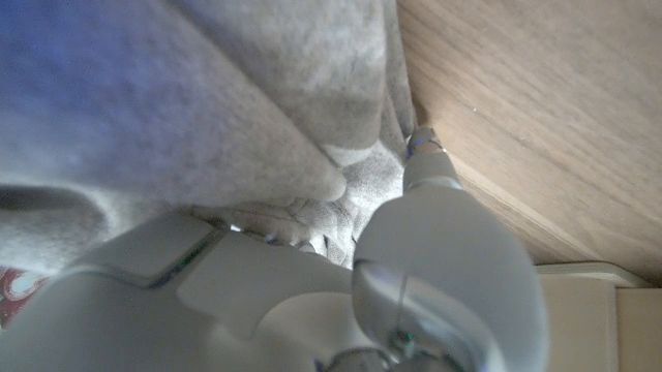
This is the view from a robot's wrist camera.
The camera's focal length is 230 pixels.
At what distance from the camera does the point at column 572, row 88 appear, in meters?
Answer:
0.124 m.
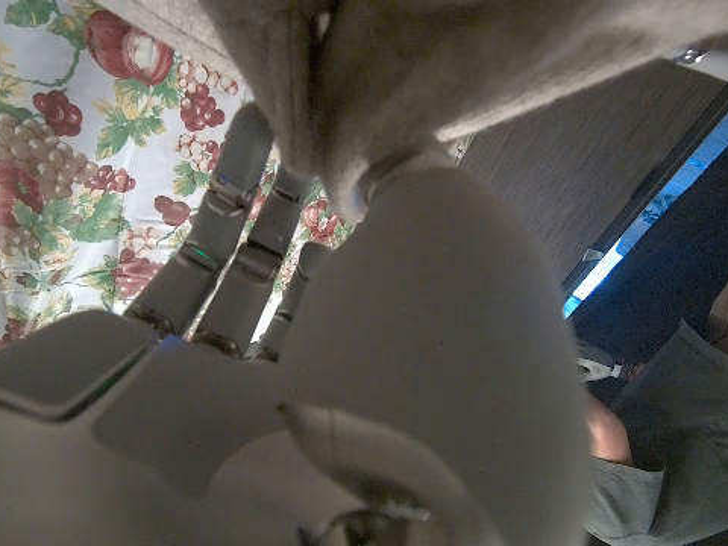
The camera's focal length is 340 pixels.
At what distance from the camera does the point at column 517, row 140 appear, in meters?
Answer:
1.943 m.
